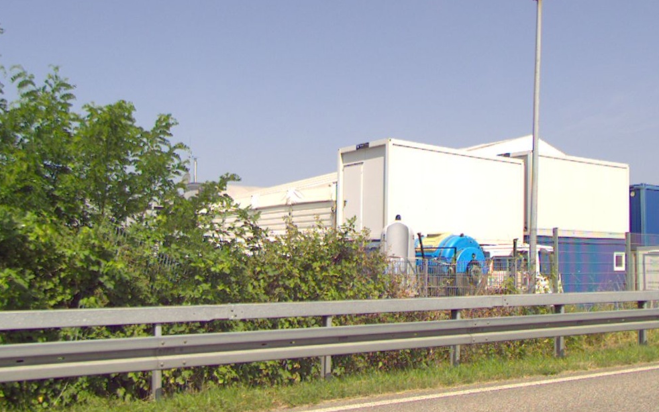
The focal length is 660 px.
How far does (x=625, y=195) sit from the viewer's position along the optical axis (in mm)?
28069

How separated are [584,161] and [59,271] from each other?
71.6ft

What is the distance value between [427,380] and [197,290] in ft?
9.47

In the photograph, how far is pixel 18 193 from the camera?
7.92 meters

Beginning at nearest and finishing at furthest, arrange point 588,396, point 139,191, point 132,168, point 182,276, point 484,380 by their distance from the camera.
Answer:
point 588,396
point 484,380
point 182,276
point 132,168
point 139,191

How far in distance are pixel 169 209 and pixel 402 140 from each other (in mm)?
11661

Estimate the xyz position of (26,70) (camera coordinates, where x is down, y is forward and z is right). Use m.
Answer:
(-1.76, 8.88, -4.13)

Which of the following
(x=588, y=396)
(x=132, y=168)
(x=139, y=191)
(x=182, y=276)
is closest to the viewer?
(x=588, y=396)

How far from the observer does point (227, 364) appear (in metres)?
7.88

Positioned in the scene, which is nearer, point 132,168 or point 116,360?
point 116,360

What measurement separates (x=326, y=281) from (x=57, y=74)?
4.66 m

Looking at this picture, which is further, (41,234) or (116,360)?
(41,234)

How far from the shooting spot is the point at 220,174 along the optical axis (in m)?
9.88

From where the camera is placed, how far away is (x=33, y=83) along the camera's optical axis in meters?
9.06

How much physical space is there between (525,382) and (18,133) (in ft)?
23.2

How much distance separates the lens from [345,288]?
30.8 feet

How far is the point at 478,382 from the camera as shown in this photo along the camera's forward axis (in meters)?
7.14

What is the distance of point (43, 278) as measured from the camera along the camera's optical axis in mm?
7360

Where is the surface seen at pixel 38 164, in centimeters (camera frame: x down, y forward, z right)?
(-51, 838, -377)

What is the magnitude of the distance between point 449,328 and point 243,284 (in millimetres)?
2846

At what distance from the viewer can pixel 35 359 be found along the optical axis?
17.6 ft

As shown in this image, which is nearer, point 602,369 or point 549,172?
point 602,369

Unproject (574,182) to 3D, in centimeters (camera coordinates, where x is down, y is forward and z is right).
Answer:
(-79, 2468, 884)
